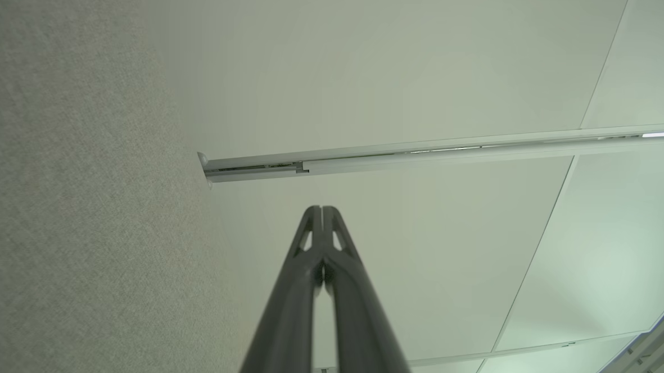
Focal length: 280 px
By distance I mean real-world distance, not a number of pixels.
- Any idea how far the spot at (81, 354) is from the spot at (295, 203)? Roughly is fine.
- 25 in
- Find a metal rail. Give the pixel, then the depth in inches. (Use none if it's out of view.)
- (418, 150), 30 in
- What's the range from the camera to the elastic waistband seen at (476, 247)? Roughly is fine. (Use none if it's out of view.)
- none
